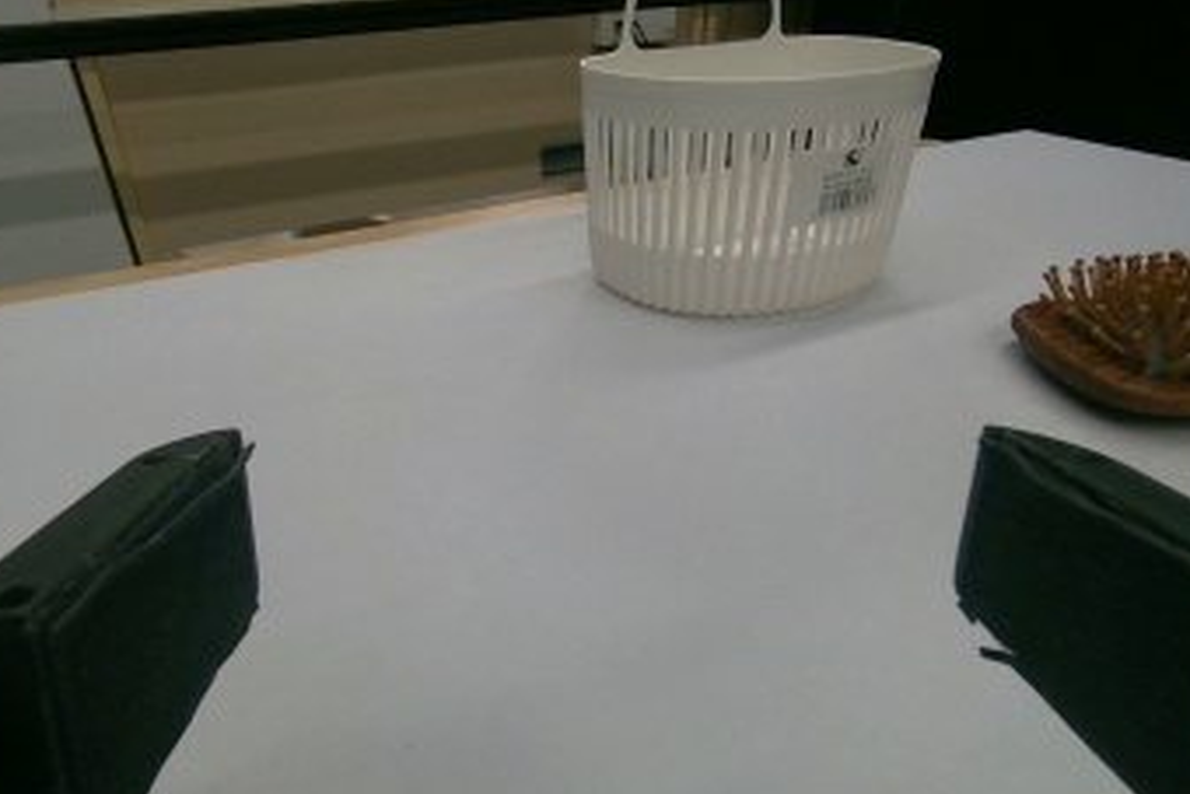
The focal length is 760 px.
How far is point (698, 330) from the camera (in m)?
0.334
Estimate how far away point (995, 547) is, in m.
0.087
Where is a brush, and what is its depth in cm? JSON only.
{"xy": [1142, 327], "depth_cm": 25.6}
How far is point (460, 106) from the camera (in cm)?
146.5
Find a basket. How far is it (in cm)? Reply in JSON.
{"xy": [750, 138], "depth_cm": 29.2}
